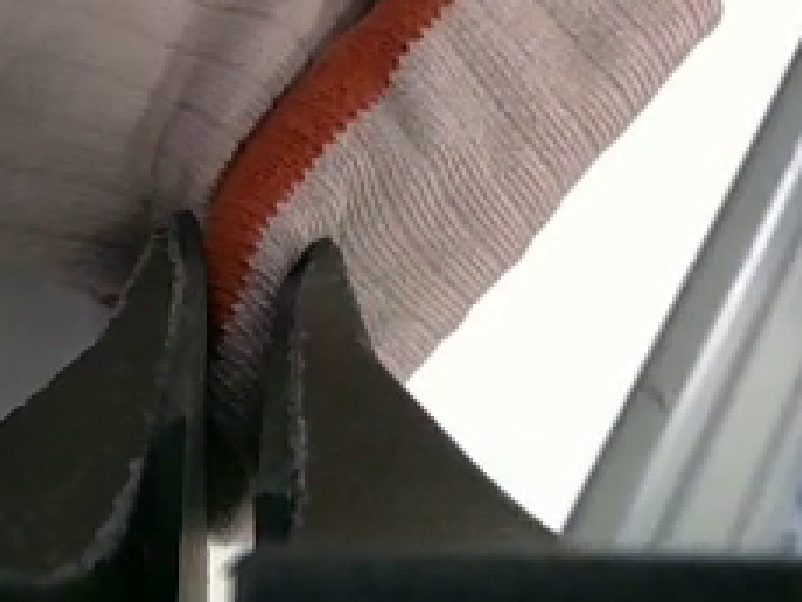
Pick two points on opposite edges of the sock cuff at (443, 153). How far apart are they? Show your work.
Actual size ≈ 3.0 cm
Endpoints: (331, 49), (533, 237)
Apparent size = √((533 - 331)² + (237 - 49)²) = 276 px
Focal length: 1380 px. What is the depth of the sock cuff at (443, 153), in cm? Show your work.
Depth = focal length × actual size / apparent size = 1380 × 3.0 / 276 = 15.0 cm
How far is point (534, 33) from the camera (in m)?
0.150
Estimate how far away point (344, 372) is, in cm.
10.3
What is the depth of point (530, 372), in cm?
21.9
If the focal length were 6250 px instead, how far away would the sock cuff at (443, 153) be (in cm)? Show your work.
Depth = focal length × actual size / apparent size = 6250 × 3.0 / 276 = 67.9 cm
